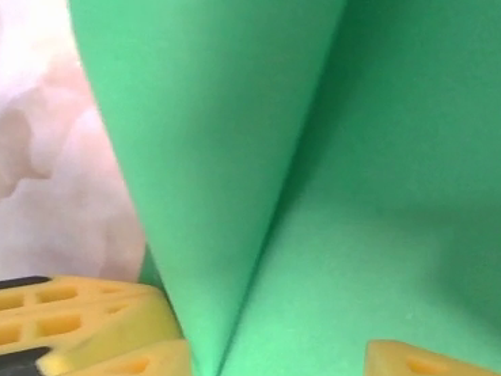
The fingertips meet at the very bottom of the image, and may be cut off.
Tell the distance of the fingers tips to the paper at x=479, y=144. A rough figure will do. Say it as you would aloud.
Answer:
two inches
